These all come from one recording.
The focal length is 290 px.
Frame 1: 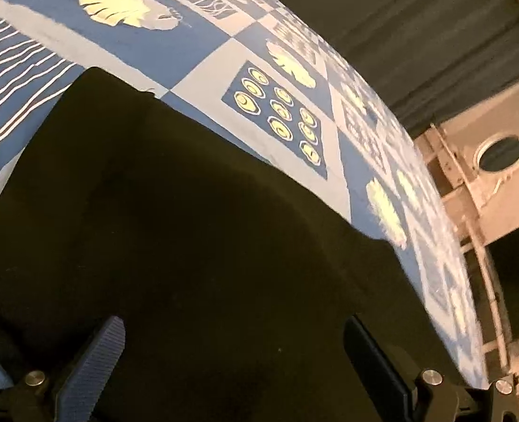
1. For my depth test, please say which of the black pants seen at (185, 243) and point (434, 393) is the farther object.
The black pants seen at (185, 243) is the farther one.
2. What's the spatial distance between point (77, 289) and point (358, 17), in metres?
Roughly 3.1m in a straight line.
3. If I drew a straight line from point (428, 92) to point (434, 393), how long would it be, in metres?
Estimated: 3.4m.
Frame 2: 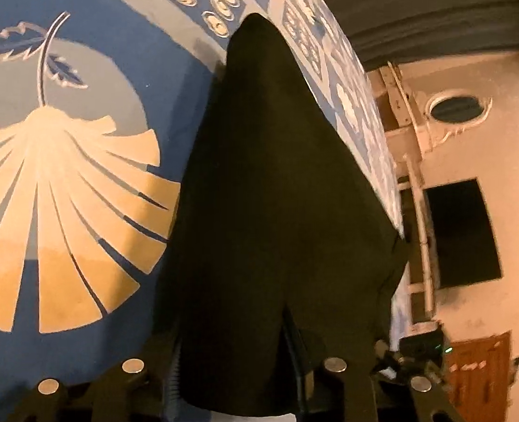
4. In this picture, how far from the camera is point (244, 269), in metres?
0.1m, roughly.
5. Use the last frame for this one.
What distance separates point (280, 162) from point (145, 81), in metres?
The distance is about 0.1m.
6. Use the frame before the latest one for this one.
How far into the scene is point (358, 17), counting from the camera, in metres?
2.2m from the camera.
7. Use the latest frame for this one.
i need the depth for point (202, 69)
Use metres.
The depth is 0.2m.
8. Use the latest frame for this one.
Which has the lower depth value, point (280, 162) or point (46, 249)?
Looks like point (46, 249).
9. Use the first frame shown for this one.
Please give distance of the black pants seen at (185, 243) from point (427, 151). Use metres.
3.2m
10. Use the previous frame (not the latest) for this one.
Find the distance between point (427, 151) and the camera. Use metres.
Roughly 2.7m from the viewpoint.
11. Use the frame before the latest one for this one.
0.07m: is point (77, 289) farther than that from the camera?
Yes
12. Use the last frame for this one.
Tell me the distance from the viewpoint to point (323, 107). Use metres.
0.4m.
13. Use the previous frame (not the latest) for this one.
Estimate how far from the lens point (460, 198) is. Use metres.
Around 2.1m.
